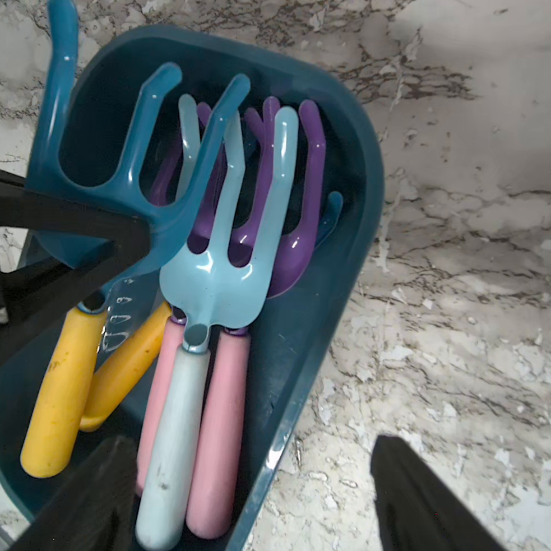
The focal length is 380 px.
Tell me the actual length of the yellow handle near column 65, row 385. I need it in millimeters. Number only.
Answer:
82
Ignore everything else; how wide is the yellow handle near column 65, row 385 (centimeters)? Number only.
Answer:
2
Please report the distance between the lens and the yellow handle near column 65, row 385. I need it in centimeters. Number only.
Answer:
18
